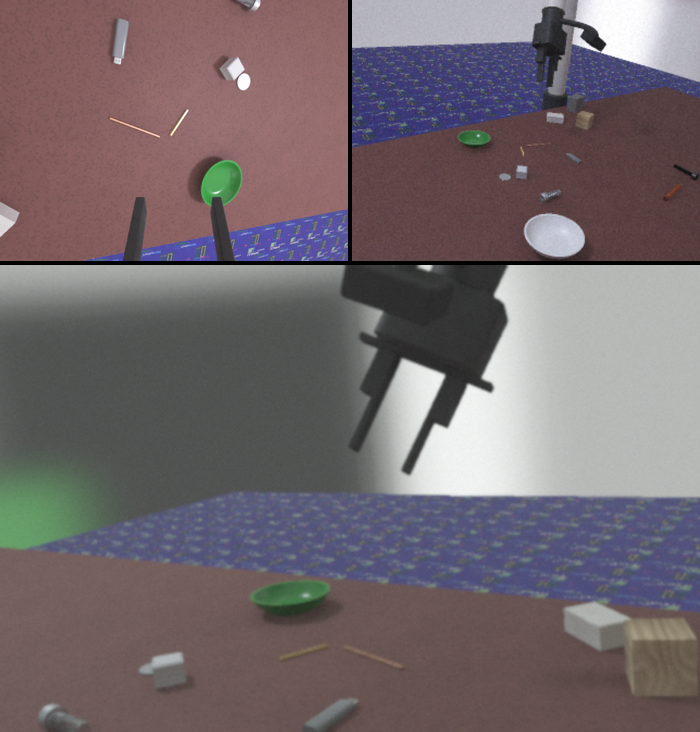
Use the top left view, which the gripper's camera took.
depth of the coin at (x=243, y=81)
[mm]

331 millimetres.

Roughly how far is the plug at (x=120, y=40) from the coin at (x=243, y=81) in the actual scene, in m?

0.195 metres.

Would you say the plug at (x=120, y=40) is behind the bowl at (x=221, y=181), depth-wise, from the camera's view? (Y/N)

N.

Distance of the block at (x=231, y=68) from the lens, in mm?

295 millimetres.

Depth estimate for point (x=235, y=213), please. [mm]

391 millimetres.

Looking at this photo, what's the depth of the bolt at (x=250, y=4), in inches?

11.6 inches.

